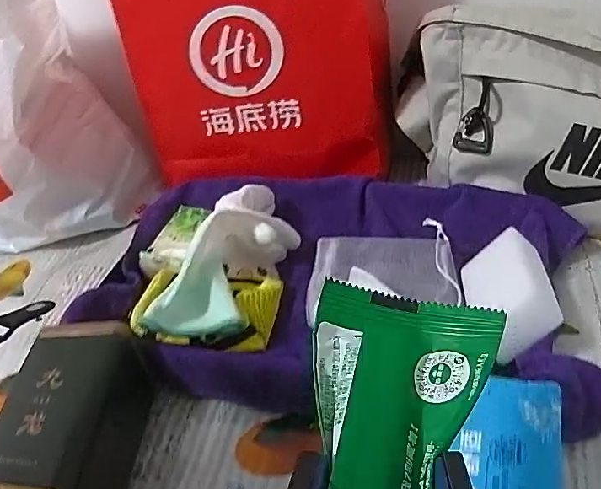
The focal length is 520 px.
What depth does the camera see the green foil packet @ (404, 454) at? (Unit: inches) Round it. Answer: 4 in
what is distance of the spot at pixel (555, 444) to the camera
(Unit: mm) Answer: 199 mm
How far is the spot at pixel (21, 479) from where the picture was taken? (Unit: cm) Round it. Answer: 23 cm
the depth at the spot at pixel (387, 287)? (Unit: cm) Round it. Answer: 36 cm
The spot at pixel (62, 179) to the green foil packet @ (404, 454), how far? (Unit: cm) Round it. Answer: 46 cm
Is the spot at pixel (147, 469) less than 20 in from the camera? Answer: yep
